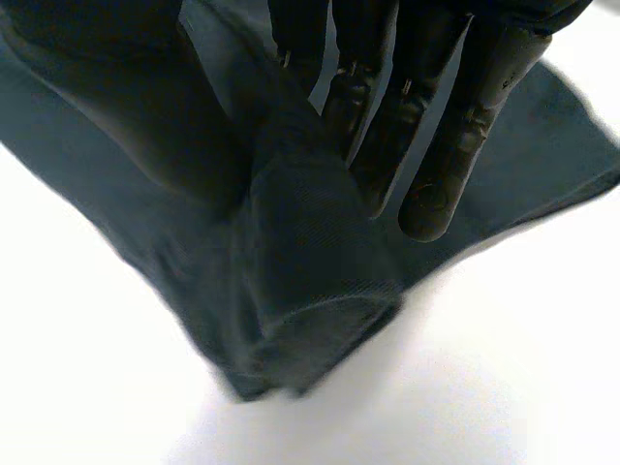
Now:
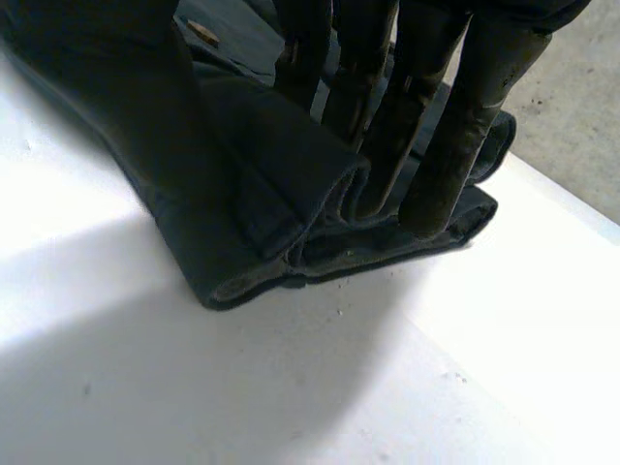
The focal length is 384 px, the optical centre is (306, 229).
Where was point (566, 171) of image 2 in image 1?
out of view
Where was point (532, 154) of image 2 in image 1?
out of view
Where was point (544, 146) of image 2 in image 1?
out of view
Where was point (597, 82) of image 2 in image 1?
out of view
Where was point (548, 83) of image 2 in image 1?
out of view
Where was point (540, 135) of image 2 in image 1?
out of view
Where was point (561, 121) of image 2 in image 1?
out of view
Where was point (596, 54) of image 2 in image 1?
out of view
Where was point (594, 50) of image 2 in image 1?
out of view
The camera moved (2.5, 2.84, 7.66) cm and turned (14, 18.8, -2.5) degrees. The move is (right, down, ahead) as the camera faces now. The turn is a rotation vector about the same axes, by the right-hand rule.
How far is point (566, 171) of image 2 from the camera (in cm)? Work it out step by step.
In image 1: out of view, so can't triangulate
Depth ≈ 55.4 cm
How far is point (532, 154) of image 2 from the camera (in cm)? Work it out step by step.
In image 1: out of view, so can't triangulate
Depth ≈ 57.3 cm
